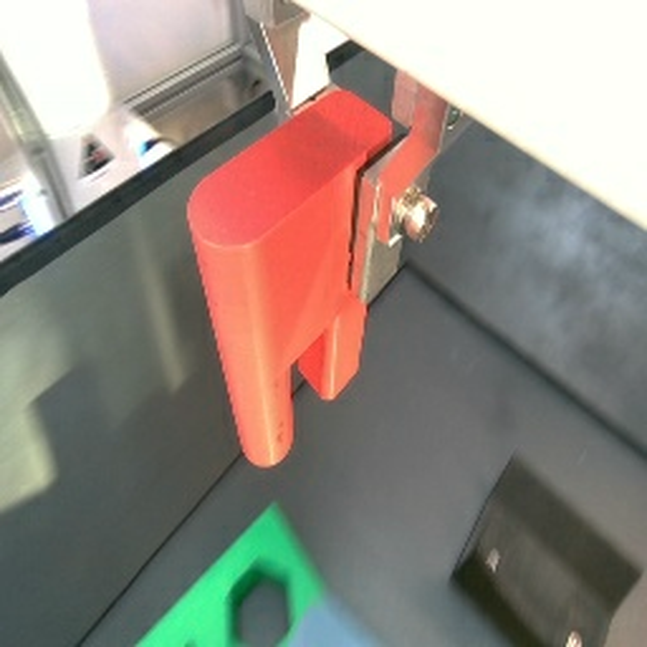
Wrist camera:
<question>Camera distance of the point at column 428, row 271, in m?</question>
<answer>0.529 m</answer>
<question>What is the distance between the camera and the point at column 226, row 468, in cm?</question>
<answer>40.0 cm</answer>
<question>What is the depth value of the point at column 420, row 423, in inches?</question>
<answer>17.2 in</answer>
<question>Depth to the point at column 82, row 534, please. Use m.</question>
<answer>0.327 m</answer>
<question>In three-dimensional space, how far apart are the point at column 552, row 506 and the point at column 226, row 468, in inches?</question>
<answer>12.4 in</answer>
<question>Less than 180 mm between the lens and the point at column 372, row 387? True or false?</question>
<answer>false</answer>
